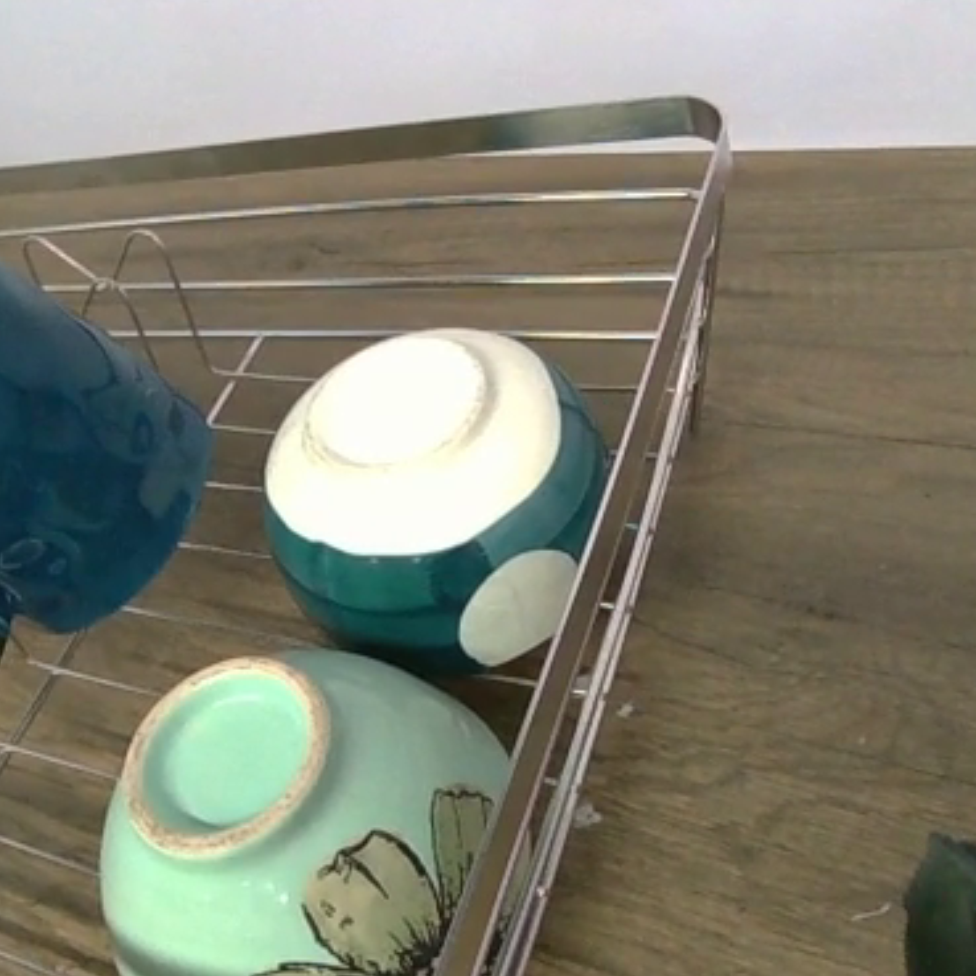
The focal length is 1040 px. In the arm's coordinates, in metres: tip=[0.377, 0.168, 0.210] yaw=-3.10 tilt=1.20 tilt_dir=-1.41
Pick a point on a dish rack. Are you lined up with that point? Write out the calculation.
Dish rack: pixel (361, 149)
Going straight down, the gripper lands: below the image
Offset right in the image ~ -0.049 m
Offset up in the image ~ 0.323 m
Image right, in the arm's axes = (cos(yaw), sin(yaw)) = (cos(-3.10), sin(-3.10)) = (-0.999, -0.042)
Image up, in the arm's axes = (-sin(yaw), cos(yaw)) = (0.042, -0.999)
Move = offset right * image right + offset up * image up = -0.049 * (-0.999, -0.042) + 0.323 * (0.042, -0.999) = (0.063, -0.321) m
Target = tip + move = (0.377, 0.168) + (0.063, -0.321) = (0.440, -0.153) m
Length of the move = sqrt(0.063**2 + (-0.321)**2) = 0.327 m
Lined up (within 0.02 m)? 0.327 >= 0.02, so no
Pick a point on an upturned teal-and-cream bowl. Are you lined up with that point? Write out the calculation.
Upturned teal-and-cream bowl: pixel (429, 495)
Going straight down, the gripper lands: below the image
Offset right in the image ~ -0.031 m
Offset up in the image ~ 0.161 m
Image right, in the arm's axes = (cos(yaw), sin(yaw)) = (cos(-3.10), sin(-3.10)) = (-0.999, -0.042)
Image up, in the arm's axes = (-sin(yaw), cos(yaw)) = (0.042, -0.999)
Move = offset right * image right + offset up * image up = -0.031 * (-0.999, -0.042) + 0.161 * (0.042, -0.999) = (0.038, -0.160) m
Target = tip + move = (0.377, 0.168) + (0.038, -0.160) = (0.415, 0.008) m
Length of the move = sqrt(0.038**2 + (-0.160)**2) = 0.164 m
Lined up (within 0.02 m)? 0.164 >= 0.02, so no
